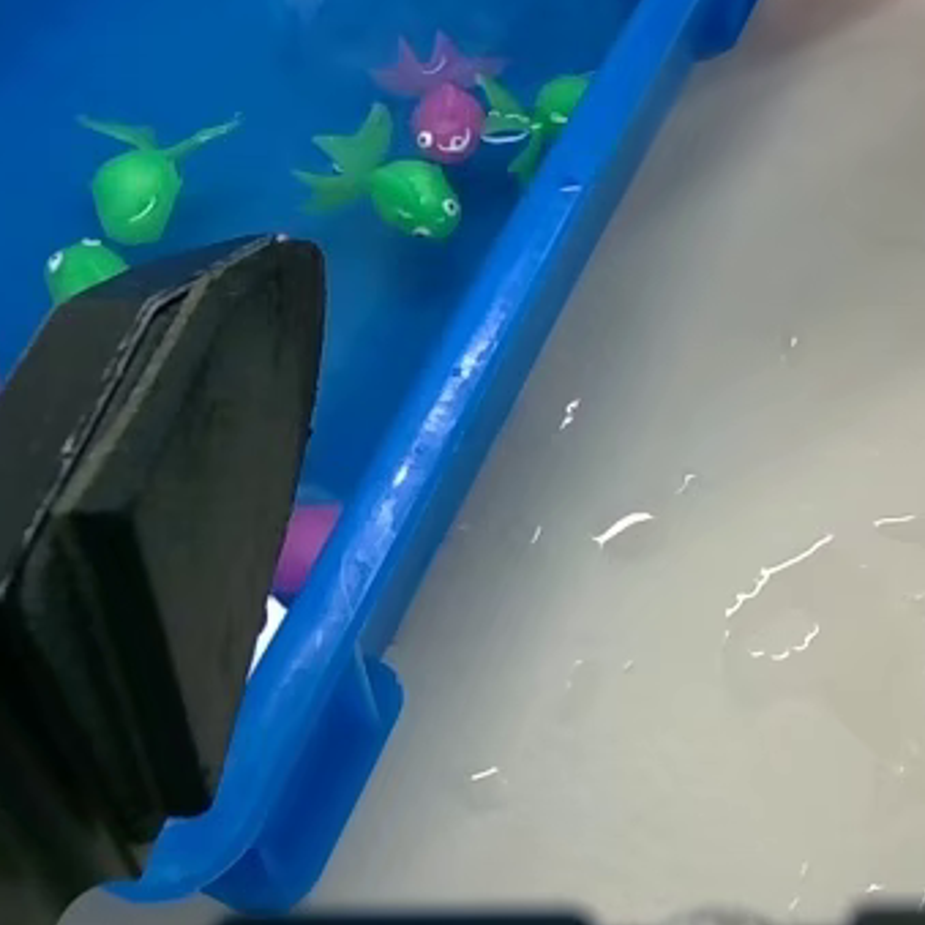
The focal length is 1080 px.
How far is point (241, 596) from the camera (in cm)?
7.4
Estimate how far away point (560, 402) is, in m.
0.263
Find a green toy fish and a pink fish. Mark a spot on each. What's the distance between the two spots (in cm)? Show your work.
Green toy fish: at (85, 255), depth ≈ 23.0 cm
Pink fish: at (448, 118), depth ≈ 25.1 cm
Gap in the image plane ≈ 8.2 cm
Depth gap = 25.1 - 23.0 = 2.1 cm
Total distance = √(gap in the image plane² + depth gap²) = √(8.2² + 2.1²) = 8.5 cm
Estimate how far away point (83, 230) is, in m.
0.249
